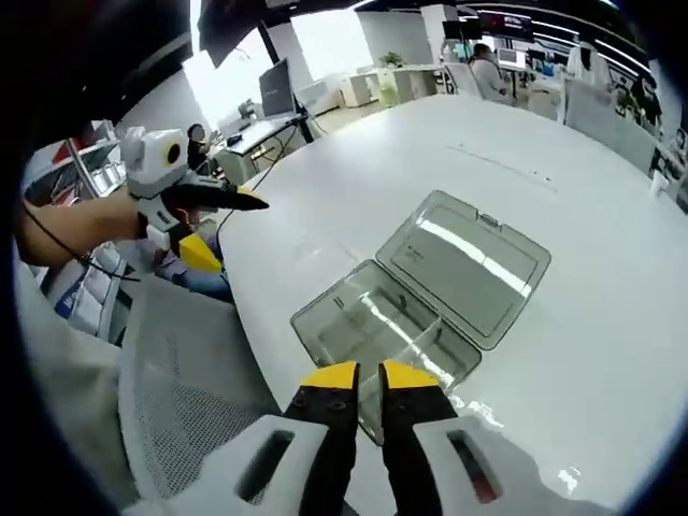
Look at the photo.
[INFO] the dark monitor located at (276, 86) camera distance: 0.654 m
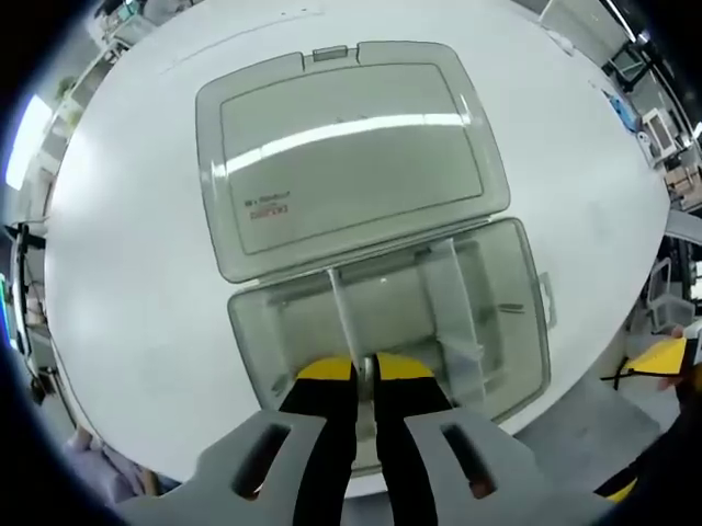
[INFO] pixel (489, 275) camera distance: 0.148 m
